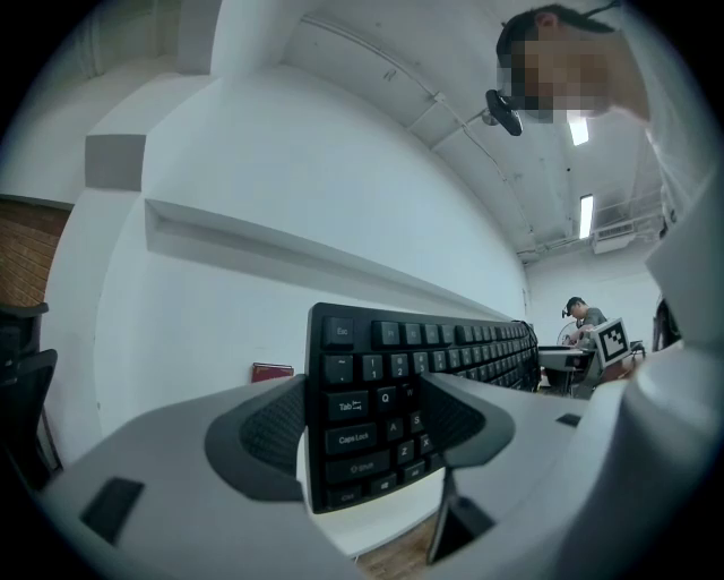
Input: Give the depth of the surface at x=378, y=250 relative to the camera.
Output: 28.9in
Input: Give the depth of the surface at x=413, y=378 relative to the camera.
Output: 4.2in
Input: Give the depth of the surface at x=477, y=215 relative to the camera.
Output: 60.8in
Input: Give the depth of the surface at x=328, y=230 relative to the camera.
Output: 24.8in
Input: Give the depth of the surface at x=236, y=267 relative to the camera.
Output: 22.6in
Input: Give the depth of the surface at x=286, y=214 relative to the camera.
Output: 21.8in
